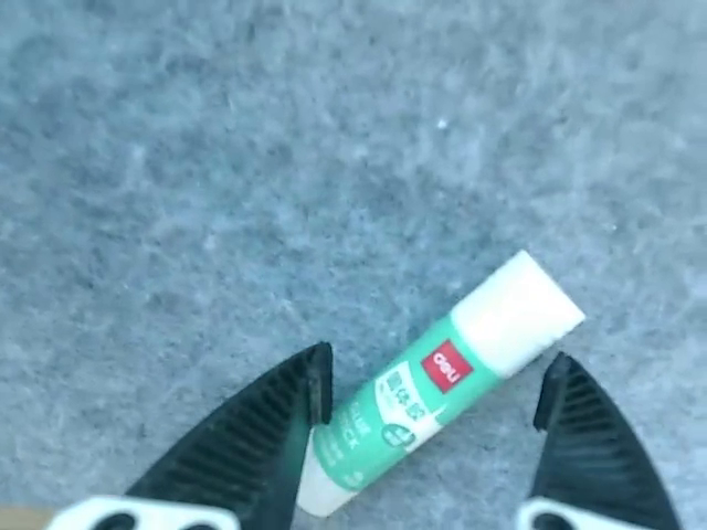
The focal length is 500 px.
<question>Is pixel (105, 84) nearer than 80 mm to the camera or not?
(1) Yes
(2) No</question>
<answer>2</answer>
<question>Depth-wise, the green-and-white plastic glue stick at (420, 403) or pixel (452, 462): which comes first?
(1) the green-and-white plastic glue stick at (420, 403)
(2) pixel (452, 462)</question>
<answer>1</answer>
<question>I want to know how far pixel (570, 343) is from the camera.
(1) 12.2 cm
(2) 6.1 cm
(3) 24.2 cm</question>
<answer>1</answer>
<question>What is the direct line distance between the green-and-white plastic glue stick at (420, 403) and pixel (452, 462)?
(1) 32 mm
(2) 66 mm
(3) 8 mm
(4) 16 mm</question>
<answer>1</answer>
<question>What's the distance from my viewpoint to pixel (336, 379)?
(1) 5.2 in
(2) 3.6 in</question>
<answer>1</answer>
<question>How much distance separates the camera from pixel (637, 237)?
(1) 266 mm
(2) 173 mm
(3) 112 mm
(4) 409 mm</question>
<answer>3</answer>
